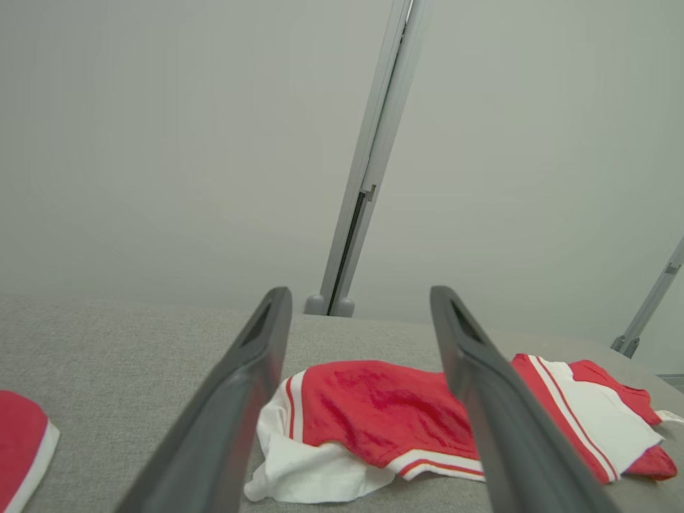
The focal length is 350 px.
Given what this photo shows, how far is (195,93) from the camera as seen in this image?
1.917 ft

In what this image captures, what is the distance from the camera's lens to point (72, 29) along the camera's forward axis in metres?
0.52

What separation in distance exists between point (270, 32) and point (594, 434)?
27.18 inches

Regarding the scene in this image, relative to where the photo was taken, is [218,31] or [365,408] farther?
[218,31]

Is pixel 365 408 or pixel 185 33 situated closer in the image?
pixel 365 408

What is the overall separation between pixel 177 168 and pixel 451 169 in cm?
52.3

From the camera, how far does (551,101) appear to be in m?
0.71

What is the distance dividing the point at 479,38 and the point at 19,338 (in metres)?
0.79

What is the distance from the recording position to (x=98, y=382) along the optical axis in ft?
0.86

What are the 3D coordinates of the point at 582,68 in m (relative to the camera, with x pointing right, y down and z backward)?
(0.508, -0.401, -0.697)

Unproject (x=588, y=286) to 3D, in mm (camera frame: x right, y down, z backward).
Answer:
(700, 85, -921)

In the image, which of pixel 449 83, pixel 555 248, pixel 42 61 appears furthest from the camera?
pixel 555 248

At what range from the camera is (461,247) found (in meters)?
0.80

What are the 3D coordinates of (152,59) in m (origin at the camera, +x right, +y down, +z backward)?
(-0.288, -0.301, -0.555)

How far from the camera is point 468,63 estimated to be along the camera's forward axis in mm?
655

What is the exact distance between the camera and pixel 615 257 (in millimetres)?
904

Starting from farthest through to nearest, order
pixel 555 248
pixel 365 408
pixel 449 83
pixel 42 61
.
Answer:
1. pixel 555 248
2. pixel 449 83
3. pixel 42 61
4. pixel 365 408

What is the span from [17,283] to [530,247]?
1059 mm

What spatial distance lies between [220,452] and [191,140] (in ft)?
2.08

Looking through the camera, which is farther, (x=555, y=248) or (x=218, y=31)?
(x=555, y=248)

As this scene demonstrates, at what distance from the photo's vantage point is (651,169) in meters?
0.82

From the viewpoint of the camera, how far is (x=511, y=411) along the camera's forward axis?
0.06 metres

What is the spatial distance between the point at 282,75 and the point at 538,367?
0.58 m
